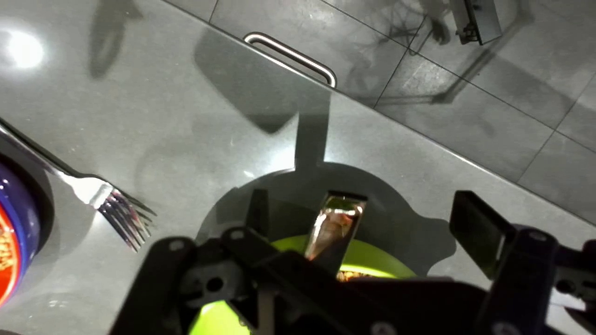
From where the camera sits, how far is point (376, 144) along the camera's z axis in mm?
257

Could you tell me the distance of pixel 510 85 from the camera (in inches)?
45.64

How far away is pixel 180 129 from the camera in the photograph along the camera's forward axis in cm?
25.2

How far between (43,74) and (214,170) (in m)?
0.135

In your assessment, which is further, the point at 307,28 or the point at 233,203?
the point at 307,28

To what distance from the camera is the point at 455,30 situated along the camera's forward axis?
43.21 inches

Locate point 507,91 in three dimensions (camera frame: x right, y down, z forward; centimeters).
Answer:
(71.2, -26.0, 116.6)

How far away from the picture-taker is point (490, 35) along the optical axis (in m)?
1.029

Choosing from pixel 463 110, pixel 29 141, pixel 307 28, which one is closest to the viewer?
pixel 29 141

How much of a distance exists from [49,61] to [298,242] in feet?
0.698

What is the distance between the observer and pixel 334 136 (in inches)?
10.05

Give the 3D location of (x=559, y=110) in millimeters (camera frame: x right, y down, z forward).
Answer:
(908, -198, 1189)

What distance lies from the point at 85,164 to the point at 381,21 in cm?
103.6

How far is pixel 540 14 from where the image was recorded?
109.1 cm

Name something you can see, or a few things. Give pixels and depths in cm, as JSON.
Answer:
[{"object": "fork", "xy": [95, 193], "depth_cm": 26.4}, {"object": "handle", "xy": [335, 228], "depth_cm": 16.0}]

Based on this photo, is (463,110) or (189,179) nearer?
(189,179)

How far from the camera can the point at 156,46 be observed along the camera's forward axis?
234mm

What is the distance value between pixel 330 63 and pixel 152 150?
955mm
